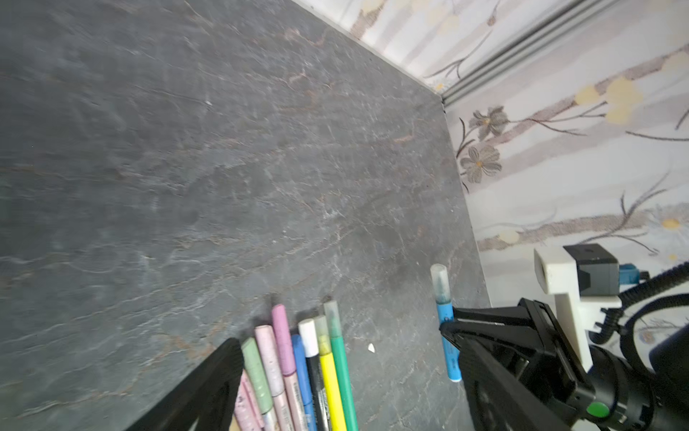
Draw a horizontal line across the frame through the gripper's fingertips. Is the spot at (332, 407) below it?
Yes
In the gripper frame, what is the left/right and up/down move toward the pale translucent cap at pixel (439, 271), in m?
Right: 0.086 m / down: 0.064 m
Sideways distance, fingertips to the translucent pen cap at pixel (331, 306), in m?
Left: 0.021 m
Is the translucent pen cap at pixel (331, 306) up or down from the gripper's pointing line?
Down
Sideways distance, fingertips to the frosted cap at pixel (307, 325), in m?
Left: 0.044 m
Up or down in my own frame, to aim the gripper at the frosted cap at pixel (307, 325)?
Down
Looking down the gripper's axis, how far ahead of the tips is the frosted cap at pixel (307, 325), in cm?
Approximately 11.1 cm
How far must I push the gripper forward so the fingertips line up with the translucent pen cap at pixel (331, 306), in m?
Approximately 0.139 m
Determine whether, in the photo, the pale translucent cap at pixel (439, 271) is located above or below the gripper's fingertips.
Above
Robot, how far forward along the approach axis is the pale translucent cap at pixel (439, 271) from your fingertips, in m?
Approximately 0.122 m
